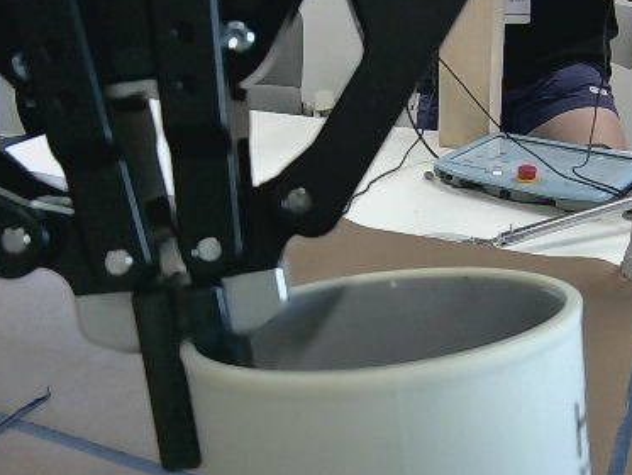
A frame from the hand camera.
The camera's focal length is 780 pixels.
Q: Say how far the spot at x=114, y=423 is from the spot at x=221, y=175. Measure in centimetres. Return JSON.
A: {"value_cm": 44.1}
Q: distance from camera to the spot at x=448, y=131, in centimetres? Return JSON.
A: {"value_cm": 140.4}
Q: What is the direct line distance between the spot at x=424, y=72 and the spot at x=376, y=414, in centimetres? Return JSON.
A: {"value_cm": 7.0}
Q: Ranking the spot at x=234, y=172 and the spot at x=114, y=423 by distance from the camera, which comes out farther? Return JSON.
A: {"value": "spot at x=114, y=423"}
